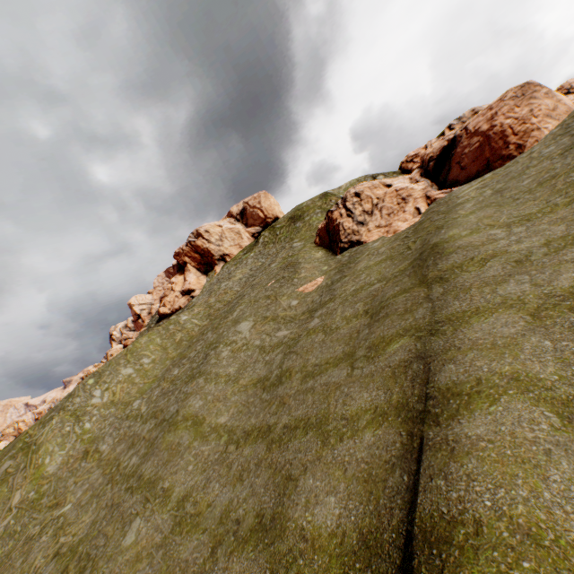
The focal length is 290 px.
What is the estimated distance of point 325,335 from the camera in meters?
15.8

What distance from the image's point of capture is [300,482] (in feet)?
27.2

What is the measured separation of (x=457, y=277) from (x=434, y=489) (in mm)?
8218

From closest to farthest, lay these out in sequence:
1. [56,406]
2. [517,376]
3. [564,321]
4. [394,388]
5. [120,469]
[517,376], [564,321], [394,388], [120,469], [56,406]

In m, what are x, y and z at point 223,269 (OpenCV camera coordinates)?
(-12.63, -3.49, 57.34)

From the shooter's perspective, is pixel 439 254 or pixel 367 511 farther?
pixel 439 254

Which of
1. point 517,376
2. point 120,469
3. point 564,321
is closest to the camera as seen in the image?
point 517,376

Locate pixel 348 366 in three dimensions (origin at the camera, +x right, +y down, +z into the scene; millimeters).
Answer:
(2499, 3228, 11672)

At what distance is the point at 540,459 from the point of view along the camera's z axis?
15.1ft

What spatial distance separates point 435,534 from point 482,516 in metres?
0.81

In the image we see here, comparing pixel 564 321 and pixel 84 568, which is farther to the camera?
pixel 84 568

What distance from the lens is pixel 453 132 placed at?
26.9 meters

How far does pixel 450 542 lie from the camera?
4.37m

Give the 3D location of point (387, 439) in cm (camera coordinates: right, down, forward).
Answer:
(257, 390, 732)

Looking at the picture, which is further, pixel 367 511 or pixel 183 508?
pixel 183 508

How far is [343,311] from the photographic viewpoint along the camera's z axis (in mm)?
16688

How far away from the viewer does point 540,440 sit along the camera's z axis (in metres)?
4.86

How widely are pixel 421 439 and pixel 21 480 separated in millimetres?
27539

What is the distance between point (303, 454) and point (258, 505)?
1.94m

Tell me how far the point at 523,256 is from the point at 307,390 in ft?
31.1

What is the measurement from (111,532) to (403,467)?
44.6 ft

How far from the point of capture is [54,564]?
529 inches

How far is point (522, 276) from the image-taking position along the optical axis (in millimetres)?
9055
